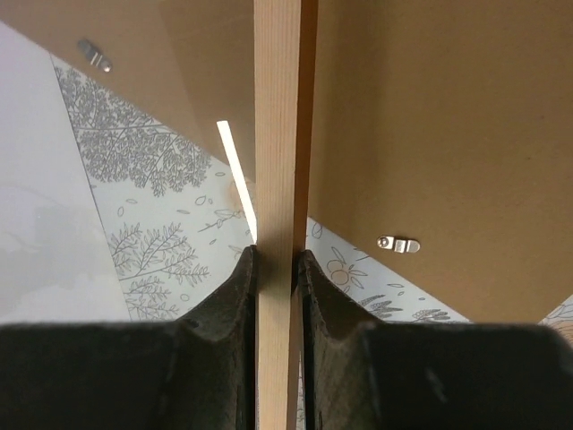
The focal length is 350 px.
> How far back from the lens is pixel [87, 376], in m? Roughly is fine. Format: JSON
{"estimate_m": 0.03}
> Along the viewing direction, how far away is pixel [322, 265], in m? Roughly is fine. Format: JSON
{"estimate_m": 0.22}
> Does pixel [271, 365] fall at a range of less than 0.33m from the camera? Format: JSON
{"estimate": true}
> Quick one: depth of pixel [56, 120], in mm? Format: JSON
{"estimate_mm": 222}
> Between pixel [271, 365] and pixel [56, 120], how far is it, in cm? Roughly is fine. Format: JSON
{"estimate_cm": 20}
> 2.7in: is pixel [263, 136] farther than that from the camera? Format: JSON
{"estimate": true}
